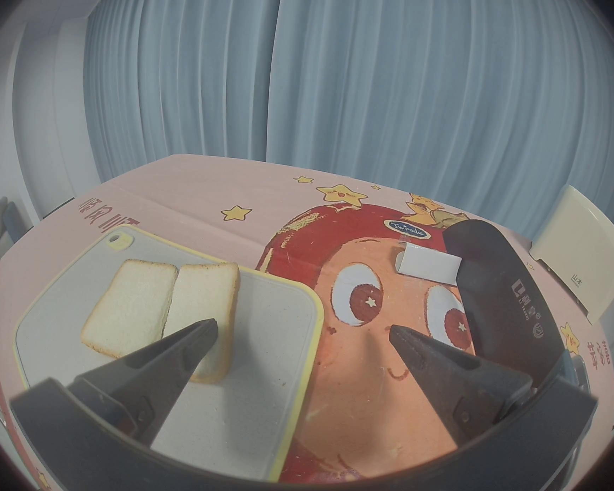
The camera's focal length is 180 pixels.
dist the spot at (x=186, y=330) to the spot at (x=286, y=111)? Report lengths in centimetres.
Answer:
Around 90.0 centimetres.
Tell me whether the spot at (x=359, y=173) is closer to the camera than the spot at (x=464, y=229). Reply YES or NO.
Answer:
NO.
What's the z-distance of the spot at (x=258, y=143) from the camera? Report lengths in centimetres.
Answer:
Around 82.2 centimetres.
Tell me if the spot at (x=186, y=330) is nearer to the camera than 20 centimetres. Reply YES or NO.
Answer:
YES.
